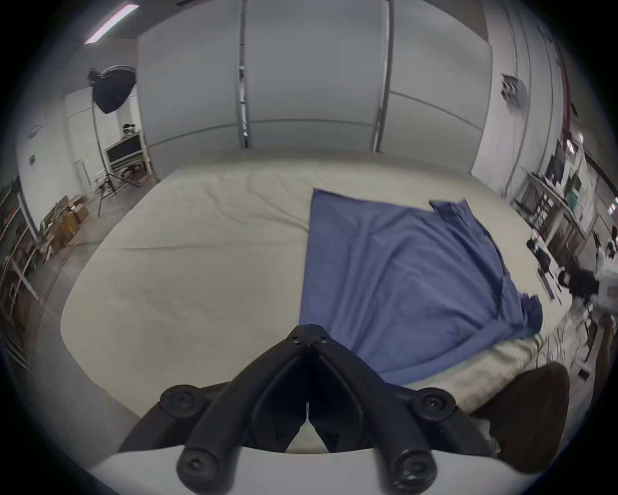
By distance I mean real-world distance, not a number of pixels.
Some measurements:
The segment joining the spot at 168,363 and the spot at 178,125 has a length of 1.66 m.
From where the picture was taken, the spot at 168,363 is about 0.18 m away.
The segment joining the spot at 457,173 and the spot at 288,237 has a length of 1.29 m.
